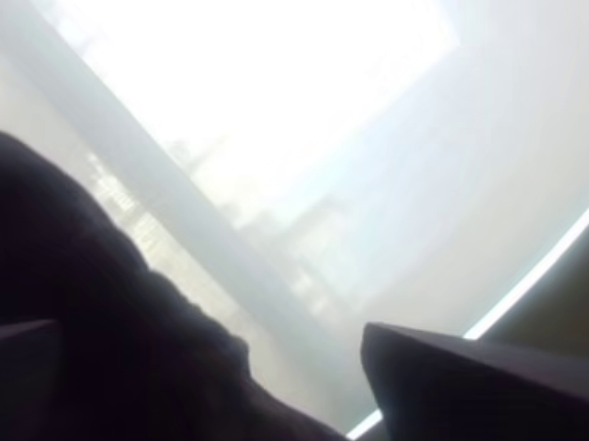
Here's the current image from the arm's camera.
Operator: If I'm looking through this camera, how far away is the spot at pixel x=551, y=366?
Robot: roughly 6.7cm
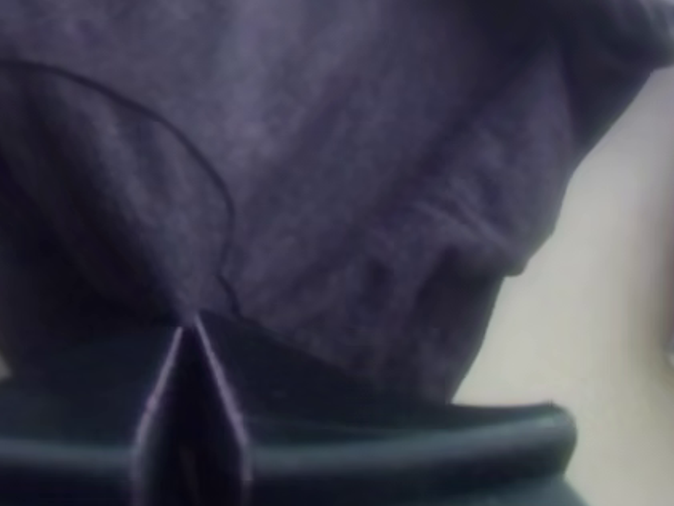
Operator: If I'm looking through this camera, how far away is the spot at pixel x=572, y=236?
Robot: roughly 21.2cm
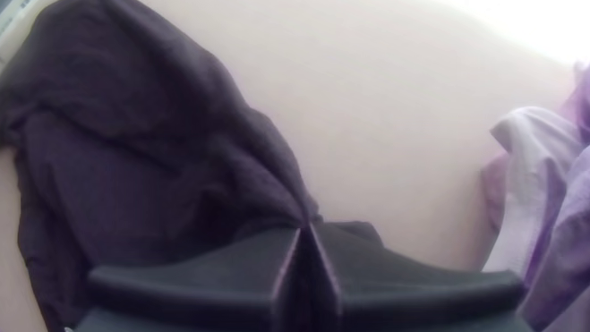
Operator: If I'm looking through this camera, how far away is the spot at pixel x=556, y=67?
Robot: roughly 23.1cm
